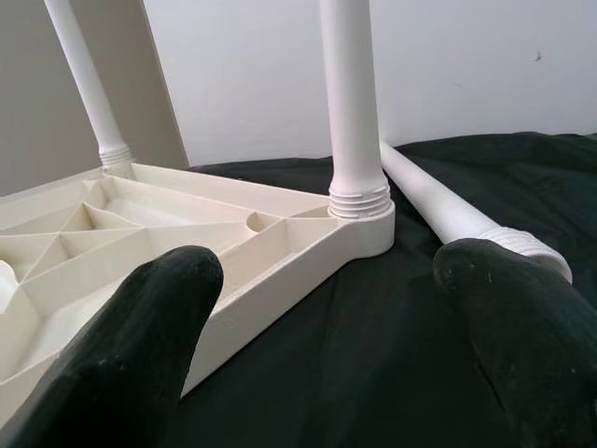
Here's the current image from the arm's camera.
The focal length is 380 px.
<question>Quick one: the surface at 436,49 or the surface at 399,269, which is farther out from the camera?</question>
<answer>That would be the surface at 436,49.</answer>
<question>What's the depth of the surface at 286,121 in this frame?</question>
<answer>It's about 558mm away.</answer>
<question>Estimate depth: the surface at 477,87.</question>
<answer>Close to 475mm.</answer>
